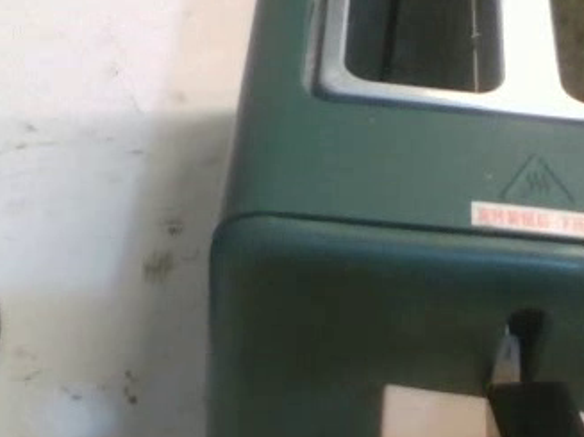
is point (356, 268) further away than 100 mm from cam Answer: Yes
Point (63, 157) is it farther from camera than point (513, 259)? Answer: Yes
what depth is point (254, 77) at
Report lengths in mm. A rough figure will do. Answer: 238 mm
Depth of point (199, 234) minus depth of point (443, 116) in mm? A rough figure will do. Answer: 183 mm
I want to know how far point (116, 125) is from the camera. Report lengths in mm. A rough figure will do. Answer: 452 mm
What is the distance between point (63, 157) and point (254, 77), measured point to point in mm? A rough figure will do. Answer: 215 mm
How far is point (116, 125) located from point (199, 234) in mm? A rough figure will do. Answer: 70 mm
